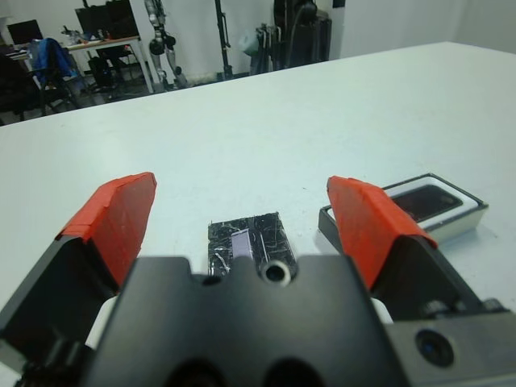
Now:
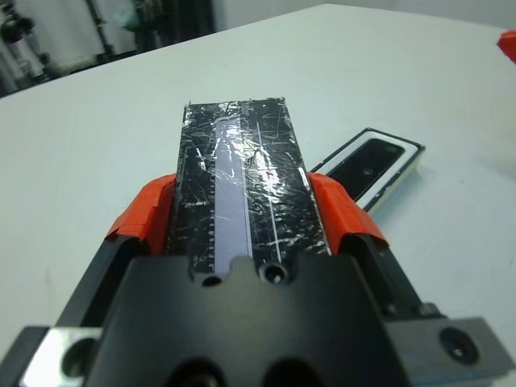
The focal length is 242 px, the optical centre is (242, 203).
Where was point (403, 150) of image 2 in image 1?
[461, 203]
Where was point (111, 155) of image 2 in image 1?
[196, 155]
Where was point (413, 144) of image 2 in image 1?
[474, 200]
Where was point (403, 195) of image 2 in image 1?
[448, 248]
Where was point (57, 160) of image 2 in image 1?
[159, 151]
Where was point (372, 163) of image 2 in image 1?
[420, 207]
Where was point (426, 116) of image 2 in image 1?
out of view
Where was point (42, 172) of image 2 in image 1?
[147, 157]
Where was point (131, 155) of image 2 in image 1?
[210, 158]
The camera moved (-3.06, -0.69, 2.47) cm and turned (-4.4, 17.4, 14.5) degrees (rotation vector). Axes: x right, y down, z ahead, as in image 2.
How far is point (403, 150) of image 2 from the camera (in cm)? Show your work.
Match in image 1: (461, 203)
Lens distortion: small
Corrected for the turn = (461, 203) rotated by (4.4, -17.4, -14.5) degrees = (348, 149)
Disparity in x = 348 - 403 = -55 px
Pixels from centre = 348 - 242 = 106 px
Depth = (focal length · move right - pixels from centre · move ahead) / disparity = (242 · (-3.06) - 106 · 2.47) / (-55) = (-740.52 - 261.82) / (-55) = -1002.34 / (-55) = 18.2 cm
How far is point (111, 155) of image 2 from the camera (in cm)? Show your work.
Match in image 1: (196, 155)
Lens distortion: small
Corrected for the turn = (196, 155) rotated by (4.4, -17.4, -14.5) degrees = (96, 153)
Disparity in x = 96 - 111 = -15 px
Pixels from centre = 96 - 242 = -146 px
Depth = (focal length · move right - pixels from centre · move ahead) / disparity = (242 · (-3.06) - (-146) · 2.47) / (-15) = (-740.52 - (-360.62)) / (-15) = -379.9 / (-15) = 25.3 cm
